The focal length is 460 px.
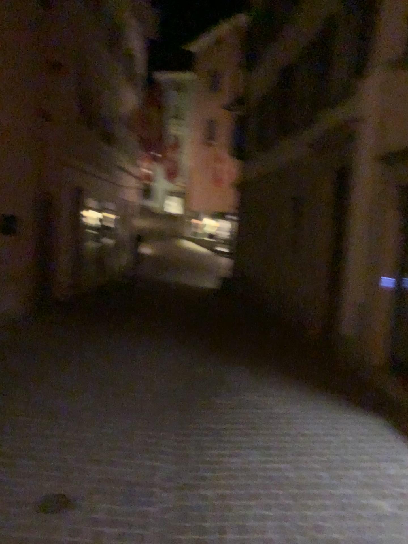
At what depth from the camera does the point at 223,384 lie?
4.79m

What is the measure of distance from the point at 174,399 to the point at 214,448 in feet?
3.37

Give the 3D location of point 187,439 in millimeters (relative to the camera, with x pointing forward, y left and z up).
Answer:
(3512, 125, -1340)

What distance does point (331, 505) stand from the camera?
2686 millimetres

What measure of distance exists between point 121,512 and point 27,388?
2.15m

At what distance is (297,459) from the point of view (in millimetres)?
3219

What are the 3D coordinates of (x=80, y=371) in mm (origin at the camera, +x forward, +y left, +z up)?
(4902, 1317, -1139)

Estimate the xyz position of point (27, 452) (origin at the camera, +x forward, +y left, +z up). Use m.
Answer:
(3.16, 1.22, -1.29)

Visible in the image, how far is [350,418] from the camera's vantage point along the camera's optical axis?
3.94 m

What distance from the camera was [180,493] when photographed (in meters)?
2.80

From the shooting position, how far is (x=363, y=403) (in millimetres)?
4297

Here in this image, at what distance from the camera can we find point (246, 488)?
9.37 ft

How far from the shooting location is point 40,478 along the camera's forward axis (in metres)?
2.86

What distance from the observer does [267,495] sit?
2.79 meters
